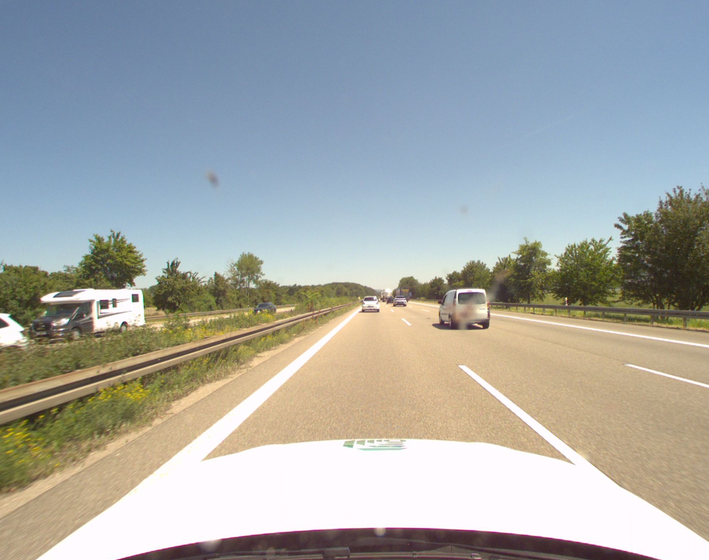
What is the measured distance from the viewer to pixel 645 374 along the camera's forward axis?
6.95 meters

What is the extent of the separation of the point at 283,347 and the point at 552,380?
7854 millimetres

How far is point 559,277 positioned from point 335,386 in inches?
1324

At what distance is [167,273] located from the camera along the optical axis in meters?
53.3

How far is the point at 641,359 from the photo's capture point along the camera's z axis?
854cm

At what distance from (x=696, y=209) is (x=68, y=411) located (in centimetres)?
2616

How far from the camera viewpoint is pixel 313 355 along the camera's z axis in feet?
33.2

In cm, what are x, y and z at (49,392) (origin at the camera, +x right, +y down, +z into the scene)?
(-318, 117, 415)

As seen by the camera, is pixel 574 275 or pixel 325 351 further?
pixel 574 275

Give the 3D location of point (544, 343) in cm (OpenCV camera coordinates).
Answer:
(588, 194, 1171)

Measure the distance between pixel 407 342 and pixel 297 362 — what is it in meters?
4.66

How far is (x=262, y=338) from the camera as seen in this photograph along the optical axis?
458 inches

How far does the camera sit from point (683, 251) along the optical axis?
795 inches

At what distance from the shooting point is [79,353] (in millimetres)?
5221

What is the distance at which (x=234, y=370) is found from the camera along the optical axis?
8.19 metres

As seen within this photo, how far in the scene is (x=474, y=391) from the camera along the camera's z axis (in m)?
6.02

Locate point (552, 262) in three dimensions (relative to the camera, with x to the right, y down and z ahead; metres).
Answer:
(22.82, -1.91, 43.82)

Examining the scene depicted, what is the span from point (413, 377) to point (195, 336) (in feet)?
14.2

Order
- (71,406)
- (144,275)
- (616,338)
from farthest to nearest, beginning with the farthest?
(144,275) → (616,338) → (71,406)

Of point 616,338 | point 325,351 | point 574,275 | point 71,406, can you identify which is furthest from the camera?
point 574,275

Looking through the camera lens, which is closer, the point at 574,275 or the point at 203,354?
the point at 203,354

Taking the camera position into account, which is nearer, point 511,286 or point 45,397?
point 45,397

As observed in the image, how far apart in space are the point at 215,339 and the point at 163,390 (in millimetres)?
2189
